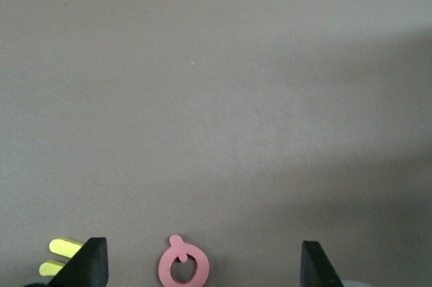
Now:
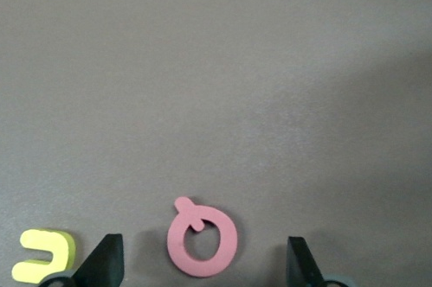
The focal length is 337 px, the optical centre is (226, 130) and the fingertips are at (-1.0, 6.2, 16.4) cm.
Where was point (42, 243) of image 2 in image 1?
[66, 250]
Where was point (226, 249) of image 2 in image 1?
[200, 277]
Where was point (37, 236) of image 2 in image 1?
[63, 245]
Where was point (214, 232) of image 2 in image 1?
[193, 265]
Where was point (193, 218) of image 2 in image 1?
[180, 251]
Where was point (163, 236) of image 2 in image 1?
[155, 261]
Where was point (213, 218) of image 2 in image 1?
[194, 254]
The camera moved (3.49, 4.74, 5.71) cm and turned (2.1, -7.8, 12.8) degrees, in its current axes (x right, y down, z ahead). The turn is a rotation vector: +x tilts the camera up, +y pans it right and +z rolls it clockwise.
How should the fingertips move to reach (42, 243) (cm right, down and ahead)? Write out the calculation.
Match in image 1: (66, 250)
Lens distortion: small
Corrected for the turn = (66, 250) rotated by (-2.1, 7.8, -12.8) degrees = (147, 285)
Parallax in x = 147 - 42 = 105 px
Pixels from centre = 147 - 226 = -79 px
Depth = (focal length * move right - pixels from centre * move ahead) / parallax = (337 * 3.49 - (-79) * 5.71) / 105 = (1176.13 - (-451.09)) / 105 = 1627.22 / 105 = 15.5 cm
Right of the camera = (x - centre x) * depth / focal length = (42 - 226) * 15.5 / 337 = -8.5 cm
Down from the camera = (y - centre y) * depth / focal length = (243 - 130) * 15.5 / 337 = 5.2 cm
From the fingertips = (right, down, depth) - fingertips = (-8.5, 5.2, 15.5) - (-1.0, 6.2, 16.4) = (-7.5, -1.0, -0.9) cm
Between the fingers? no
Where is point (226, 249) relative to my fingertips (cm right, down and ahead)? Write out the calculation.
Match in image 1: (200, 277)
Lens distortion: small
Corrected for the turn = (200, 277) rotated by (-2.1, 7.8, -12.8) degrees = (281, 290)
Parallax in x = 281 - 226 = 55 px
Pixels from centre = 281 - 226 = 55 px
Depth = (focal length * move right - pixels from centre * move ahead) / parallax = (337 * 3.49 - 55 * 5.71) / 55 = (1176.13 - 314.05) / 55 = 862.08 / 55 = 15.7 cm
Right of the camera = (x - centre x) * depth / focal length = (226 - 226) * 15.7 / 337 = 0.0 cm
Down from the camera = (y - centre y) * depth / focal length = (249 - 130) * 15.7 / 337 = 5.5 cm
From the fingertips = (right, down, depth) - fingertips = (0.0, 5.5, 15.7) - (-1.0, 6.2, 16.4) = (1.0, -0.7, -0.7) cm
Between the fingers? yes
